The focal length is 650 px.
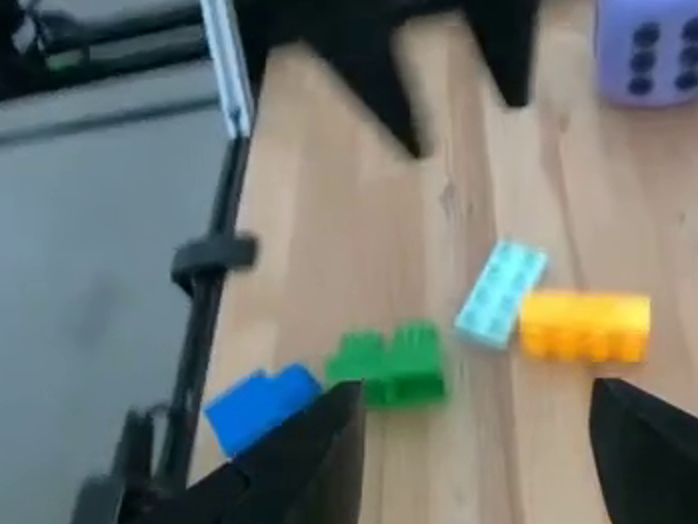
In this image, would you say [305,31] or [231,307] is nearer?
[305,31]

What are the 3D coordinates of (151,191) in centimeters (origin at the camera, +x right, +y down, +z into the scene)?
(-54.8, -19.6, 188.4)

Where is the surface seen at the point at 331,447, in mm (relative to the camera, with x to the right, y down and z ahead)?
(-2, 23, 78)

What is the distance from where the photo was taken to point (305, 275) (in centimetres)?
42.8

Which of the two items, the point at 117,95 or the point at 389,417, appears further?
the point at 117,95

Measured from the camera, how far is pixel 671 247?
0.359 metres

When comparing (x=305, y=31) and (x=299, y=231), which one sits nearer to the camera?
(x=305, y=31)

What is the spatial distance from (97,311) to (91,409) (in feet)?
0.906

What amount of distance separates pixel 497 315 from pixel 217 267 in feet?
0.645

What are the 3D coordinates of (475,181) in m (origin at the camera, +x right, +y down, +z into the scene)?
(0.085, -0.054, 0.432)

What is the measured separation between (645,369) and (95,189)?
1.879m

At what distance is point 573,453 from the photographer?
0.308 meters

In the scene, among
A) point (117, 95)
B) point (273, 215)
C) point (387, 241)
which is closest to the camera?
point (387, 241)

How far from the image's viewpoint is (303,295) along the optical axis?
0.418 meters

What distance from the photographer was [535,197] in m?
0.409

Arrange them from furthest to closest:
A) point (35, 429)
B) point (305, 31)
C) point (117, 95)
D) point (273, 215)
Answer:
point (117, 95) > point (35, 429) > point (273, 215) > point (305, 31)

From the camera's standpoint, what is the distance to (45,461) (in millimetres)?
1434

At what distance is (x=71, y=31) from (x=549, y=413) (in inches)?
22.74

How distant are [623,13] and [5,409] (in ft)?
5.225

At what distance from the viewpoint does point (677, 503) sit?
0.071 m

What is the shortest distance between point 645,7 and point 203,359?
34.1 cm

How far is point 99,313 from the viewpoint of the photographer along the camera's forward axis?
65.17 inches

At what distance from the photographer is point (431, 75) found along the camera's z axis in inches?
20.12
